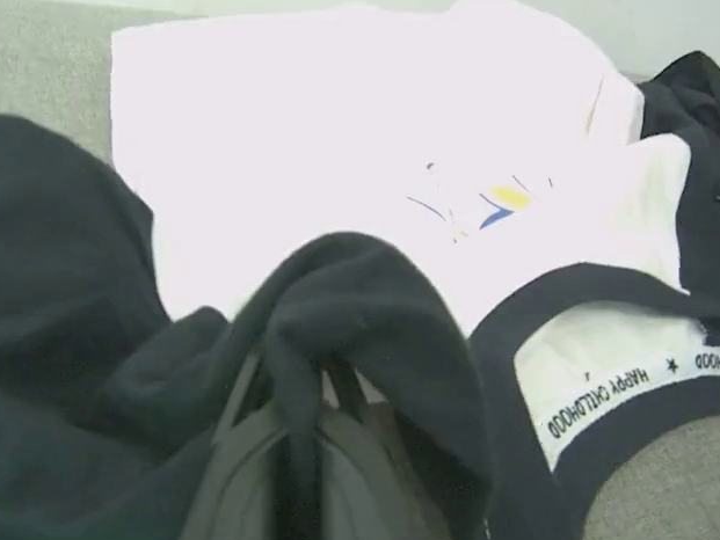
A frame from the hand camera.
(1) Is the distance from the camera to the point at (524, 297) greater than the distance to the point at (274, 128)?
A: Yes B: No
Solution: B
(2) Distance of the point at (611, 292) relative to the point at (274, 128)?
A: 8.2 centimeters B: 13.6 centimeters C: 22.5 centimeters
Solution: B
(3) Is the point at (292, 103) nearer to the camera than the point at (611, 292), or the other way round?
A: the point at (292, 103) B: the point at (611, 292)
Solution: B
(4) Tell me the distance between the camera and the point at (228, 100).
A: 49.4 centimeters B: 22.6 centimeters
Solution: B
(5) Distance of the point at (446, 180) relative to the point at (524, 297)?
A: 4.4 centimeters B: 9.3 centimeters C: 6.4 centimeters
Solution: C
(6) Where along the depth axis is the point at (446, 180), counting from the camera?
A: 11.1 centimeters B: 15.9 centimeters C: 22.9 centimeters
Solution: C
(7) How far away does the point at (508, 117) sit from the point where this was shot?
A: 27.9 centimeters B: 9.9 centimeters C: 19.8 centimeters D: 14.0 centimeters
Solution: A
